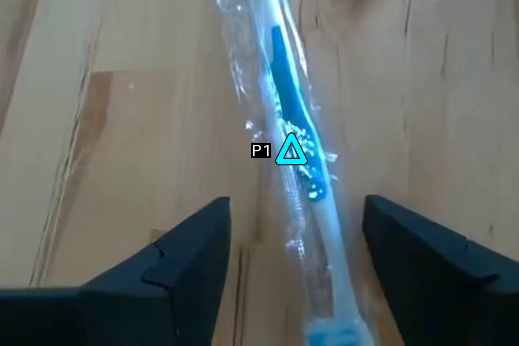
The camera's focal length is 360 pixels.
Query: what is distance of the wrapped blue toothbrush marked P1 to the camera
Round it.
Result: 12 cm
